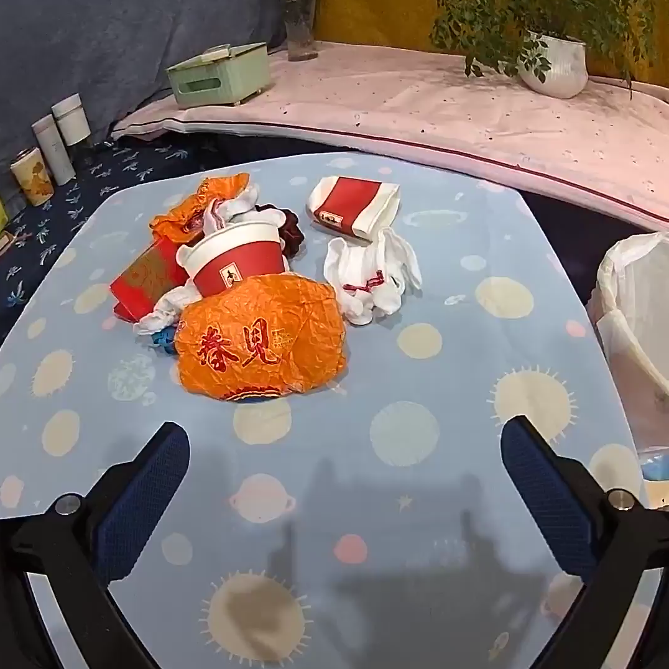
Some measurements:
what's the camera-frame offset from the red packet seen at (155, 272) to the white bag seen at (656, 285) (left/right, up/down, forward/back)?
59.4 cm to the right, 0.7 cm down and 2.1 cm forward
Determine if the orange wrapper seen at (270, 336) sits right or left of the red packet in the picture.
Right
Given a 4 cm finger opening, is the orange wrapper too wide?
Yes
